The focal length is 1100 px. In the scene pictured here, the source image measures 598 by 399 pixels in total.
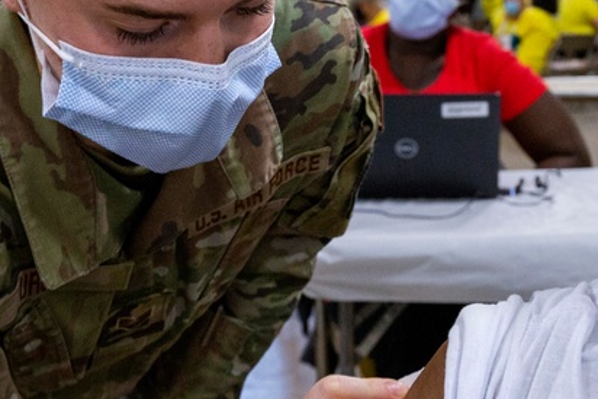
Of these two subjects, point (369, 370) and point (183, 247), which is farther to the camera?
point (369, 370)

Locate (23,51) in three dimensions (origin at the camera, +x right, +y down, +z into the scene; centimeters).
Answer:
(-25, -14, 104)

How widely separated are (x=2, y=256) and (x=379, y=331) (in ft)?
4.41

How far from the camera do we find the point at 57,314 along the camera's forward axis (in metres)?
1.11

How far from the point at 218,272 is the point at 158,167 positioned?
229mm

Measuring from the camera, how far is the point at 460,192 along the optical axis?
227 centimetres

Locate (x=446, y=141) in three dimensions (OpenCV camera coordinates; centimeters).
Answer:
(30, -12, 221)

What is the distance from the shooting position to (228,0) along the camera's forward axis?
0.93m

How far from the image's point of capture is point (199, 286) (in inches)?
48.3

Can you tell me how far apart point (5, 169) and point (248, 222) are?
32 centimetres

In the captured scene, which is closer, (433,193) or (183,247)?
(183,247)

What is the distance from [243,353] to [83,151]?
0.40 metres

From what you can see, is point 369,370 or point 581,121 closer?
point 369,370

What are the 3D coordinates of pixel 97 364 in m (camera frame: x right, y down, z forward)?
(-0.21, 0.18, 1.20)

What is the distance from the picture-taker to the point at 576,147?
2.85 metres

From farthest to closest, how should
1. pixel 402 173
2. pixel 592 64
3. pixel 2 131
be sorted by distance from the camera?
1. pixel 592 64
2. pixel 402 173
3. pixel 2 131

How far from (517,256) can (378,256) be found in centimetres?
26

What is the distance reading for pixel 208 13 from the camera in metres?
0.93

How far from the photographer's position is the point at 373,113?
4.33ft

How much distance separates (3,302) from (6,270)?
3cm

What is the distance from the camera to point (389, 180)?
2.26 metres

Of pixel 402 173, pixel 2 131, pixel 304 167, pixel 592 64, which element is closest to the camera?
pixel 2 131

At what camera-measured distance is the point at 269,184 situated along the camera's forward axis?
120 cm
